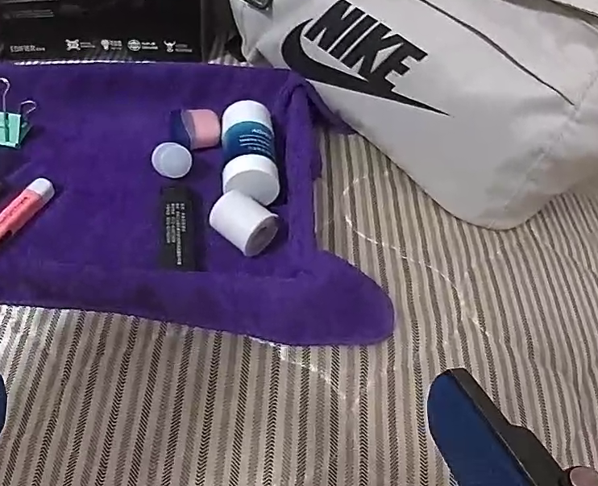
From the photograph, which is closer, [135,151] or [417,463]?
[417,463]

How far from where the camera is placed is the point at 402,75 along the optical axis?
0.311 m

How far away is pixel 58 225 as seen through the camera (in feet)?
0.969

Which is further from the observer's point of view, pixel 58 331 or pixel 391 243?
pixel 391 243

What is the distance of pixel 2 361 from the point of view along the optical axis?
23.5 centimetres

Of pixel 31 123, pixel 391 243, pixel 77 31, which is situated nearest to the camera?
pixel 391 243

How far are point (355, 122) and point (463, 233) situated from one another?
0.372 ft

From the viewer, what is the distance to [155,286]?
241 millimetres

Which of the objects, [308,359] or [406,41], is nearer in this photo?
[308,359]

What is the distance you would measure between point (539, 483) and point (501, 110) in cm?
25.0

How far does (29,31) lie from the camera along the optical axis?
0.401 m

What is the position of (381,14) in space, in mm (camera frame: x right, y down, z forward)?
(61, -153, 310)

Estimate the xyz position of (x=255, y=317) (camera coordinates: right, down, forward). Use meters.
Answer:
(-0.022, 0.038, 0.255)

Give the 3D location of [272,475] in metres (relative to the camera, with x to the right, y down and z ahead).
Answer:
(-0.010, 0.112, 0.222)

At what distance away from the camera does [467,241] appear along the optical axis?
337 mm

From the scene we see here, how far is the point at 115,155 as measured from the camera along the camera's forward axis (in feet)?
1.125

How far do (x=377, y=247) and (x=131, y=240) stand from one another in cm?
15.7

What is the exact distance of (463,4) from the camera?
0.281m

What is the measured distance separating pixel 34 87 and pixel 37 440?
0.965 feet

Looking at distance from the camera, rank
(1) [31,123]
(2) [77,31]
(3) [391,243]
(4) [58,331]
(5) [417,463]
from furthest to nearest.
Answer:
1. (2) [77,31]
2. (1) [31,123]
3. (3) [391,243]
4. (4) [58,331]
5. (5) [417,463]

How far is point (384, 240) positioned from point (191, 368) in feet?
0.498

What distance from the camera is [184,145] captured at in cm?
34.4

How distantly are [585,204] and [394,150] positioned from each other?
0.617ft
